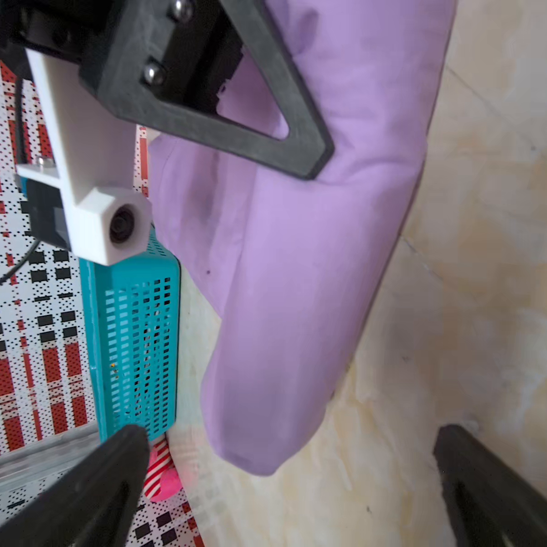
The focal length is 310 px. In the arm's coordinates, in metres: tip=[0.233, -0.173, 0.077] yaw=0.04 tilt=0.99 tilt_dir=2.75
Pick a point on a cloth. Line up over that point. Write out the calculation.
Cloth: at (281, 245)
Where the gripper would land: (416, 380)
Gap right in the image ≈ -0.024 m
Gap up in the image ≈ 0.056 m
Image right, in the arm's axes = (cos(yaw), sin(yaw)) = (cos(0.04), sin(0.04)) = (0.999, 0.040)
Image up, in the arm's axes = (-sin(yaw), cos(yaw)) = (-0.040, 0.999)
Move = gap right × image right + gap up × image up = -0.024 × (0.999, 0.040) + 0.056 × (-0.040, 0.999) = (-0.026, 0.055) m
New position = tip + move = (0.233, -0.173) + (-0.026, 0.055) = (0.207, -0.118) m
Length of the move = √((-0.026)² + 0.055²) = 0.061 m
Lined up to begin with (within 0.02 m)? 0.061 ≥ 0.02, so no
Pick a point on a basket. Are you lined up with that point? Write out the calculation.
Basket: at (129, 291)
Where the gripper would land: (416, 380)
Gap right in the image ≈ -0.331 m
Gap up in the image ≈ -0.004 m
Image right, in the arm's axes = (cos(yaw), sin(yaw)) = (cos(0.04), sin(0.04)) = (0.999, 0.040)
Image up, in the arm's axes = (-sin(yaw), cos(yaw)) = (-0.040, 0.999)
Move = gap right × image right + gap up × image up = -0.331 × (0.999, 0.040) + (-0.004) × (-0.040, 0.999) = (-0.331, -0.017) m
New position = tip + move = (0.233, -0.173) + (-0.331, -0.017) = (-0.098, -0.190) m
Length of the move = √((-0.331)² + (-0.017)²) = 0.331 m
Lined up (within 0.02 m)? 0.331 ≥ 0.02, so no
